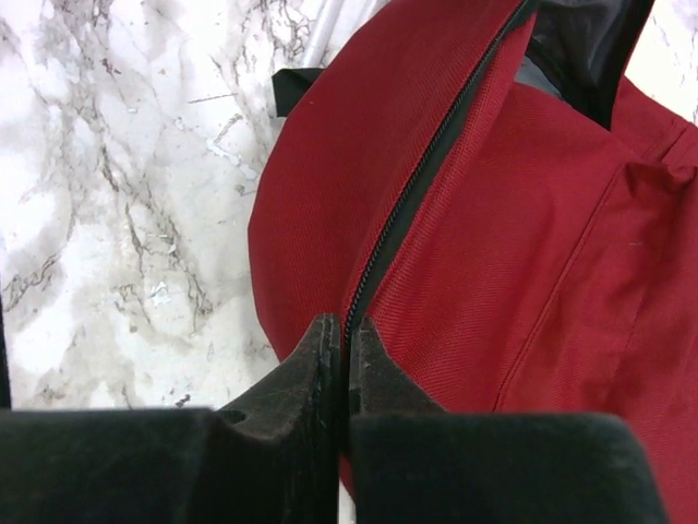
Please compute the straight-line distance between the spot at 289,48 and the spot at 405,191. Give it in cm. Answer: 23.6cm.
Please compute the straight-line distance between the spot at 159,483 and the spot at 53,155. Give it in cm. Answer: 32.9cm.
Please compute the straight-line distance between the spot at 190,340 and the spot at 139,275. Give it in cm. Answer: 5.1cm.
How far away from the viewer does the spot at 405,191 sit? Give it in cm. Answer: 14.4cm.
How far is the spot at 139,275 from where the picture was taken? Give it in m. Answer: 0.297m.
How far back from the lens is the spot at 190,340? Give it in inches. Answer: 11.7in.
